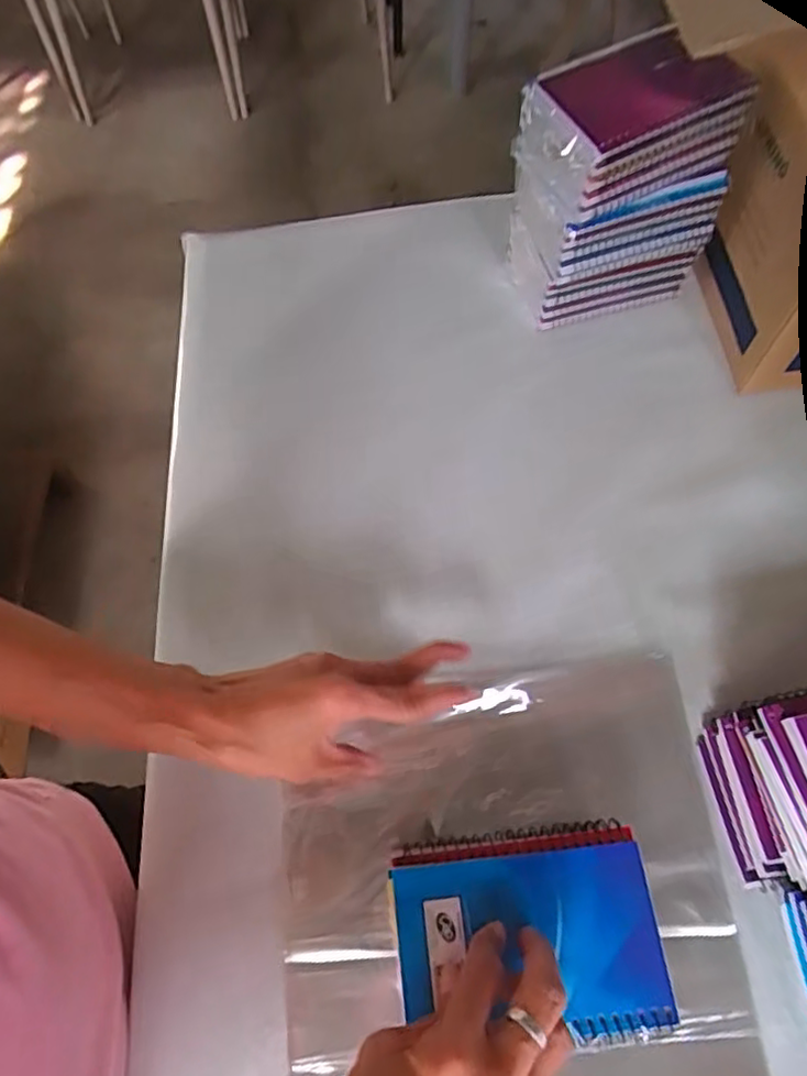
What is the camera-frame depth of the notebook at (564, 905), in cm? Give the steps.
Edge pixels: (396, 938), (661, 938)
Physical span parallel to the image plane ≈ 13.3 cm
Span in the image = 661 - 396 = 265 px
Focal length ≈ 660 px
Distance = focal length · physical span / span in the image = 660 · 13.3 / 265 = 33.1 cm
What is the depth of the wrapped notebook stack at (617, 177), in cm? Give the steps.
Edge pixels: (638, 35), (638, 306)
Physical span parallel to the image plane ≈ 22.5 cm
Span in the image = 306 - 35 = 271 px
Distance = focal length · physical span / span in the image = 660 · 22.5 / 271 = 54.8 cm
